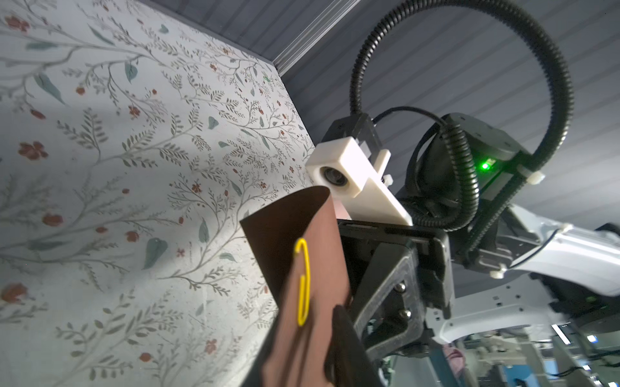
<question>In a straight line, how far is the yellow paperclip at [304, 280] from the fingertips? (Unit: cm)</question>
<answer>1.8 centimetres</answer>
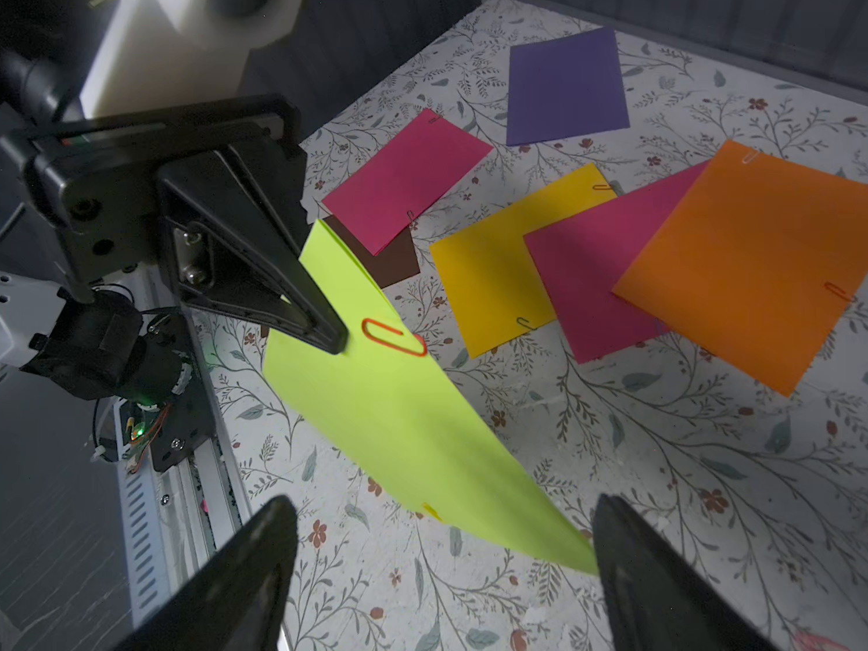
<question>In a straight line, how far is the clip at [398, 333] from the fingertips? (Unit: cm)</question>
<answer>5.5 centimetres</answer>
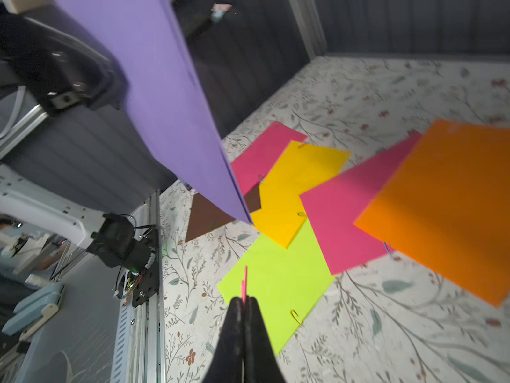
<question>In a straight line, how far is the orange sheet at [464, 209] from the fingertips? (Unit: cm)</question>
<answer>30.1 centimetres</answer>
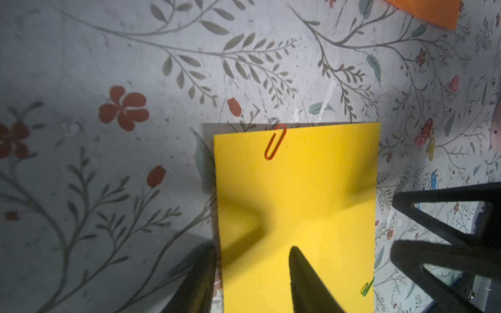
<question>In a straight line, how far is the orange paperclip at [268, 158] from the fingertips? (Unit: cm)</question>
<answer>5.1 centimetres</answer>
